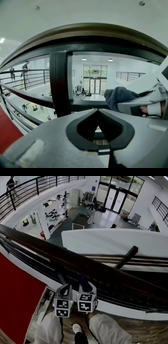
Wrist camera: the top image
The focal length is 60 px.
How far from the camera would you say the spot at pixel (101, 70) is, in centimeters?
761 centimeters

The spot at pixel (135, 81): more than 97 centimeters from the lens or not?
Yes

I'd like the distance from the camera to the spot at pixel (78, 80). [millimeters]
8280 millimeters

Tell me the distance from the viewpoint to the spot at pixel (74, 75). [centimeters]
815 centimeters

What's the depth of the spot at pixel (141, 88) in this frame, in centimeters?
135 centimeters

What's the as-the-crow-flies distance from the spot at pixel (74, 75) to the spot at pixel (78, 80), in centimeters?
87 centimeters

